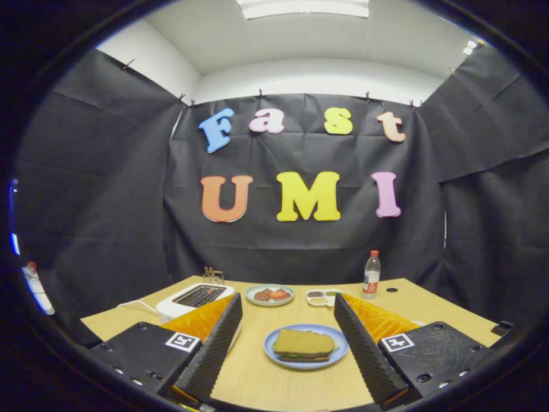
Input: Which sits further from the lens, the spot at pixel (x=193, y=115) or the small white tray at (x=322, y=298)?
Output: The spot at pixel (x=193, y=115).
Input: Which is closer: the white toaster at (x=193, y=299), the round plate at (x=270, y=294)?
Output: The white toaster.
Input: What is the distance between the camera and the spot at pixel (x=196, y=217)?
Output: About 1082 millimetres.
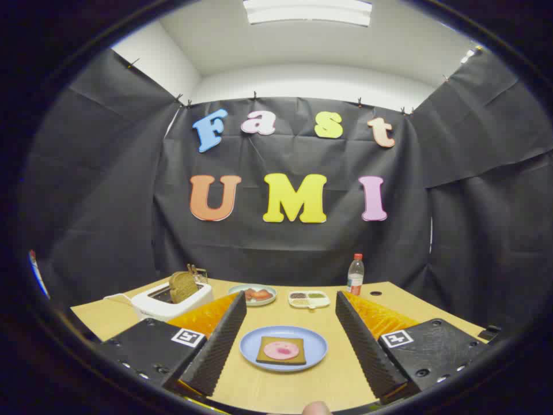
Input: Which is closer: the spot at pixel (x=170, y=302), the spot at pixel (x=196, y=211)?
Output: The spot at pixel (x=170, y=302).
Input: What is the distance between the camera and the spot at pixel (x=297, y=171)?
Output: About 1072 millimetres.
